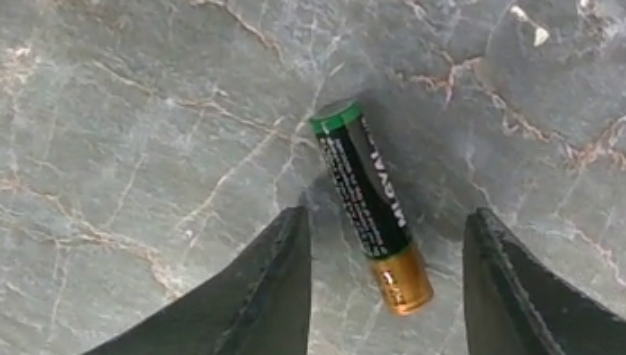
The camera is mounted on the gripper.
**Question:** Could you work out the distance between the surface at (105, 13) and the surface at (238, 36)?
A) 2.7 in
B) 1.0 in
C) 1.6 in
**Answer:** B)

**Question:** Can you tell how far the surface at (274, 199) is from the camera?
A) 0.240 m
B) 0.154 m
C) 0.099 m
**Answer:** B)

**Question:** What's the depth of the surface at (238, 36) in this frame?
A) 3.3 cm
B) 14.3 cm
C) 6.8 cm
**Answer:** B)

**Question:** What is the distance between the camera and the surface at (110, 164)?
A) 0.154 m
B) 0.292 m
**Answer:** A)

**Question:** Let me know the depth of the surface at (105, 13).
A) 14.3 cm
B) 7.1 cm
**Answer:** A)

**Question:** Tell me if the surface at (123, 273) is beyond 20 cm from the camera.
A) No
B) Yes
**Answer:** A)

